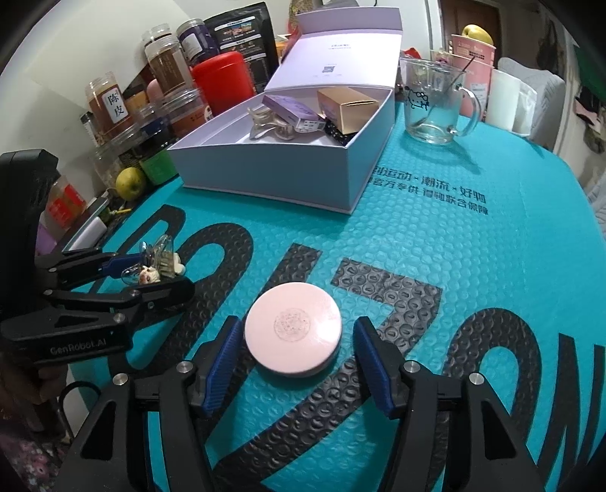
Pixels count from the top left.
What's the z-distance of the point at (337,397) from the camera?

Approx. 0.103 m

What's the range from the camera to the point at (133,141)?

Approx. 0.278 m

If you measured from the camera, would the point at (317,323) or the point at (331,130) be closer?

The point at (317,323)

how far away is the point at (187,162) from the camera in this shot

Approx. 0.227 m

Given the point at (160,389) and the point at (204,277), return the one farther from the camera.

The point at (204,277)

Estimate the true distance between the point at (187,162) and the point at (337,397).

Approx. 0.263 m

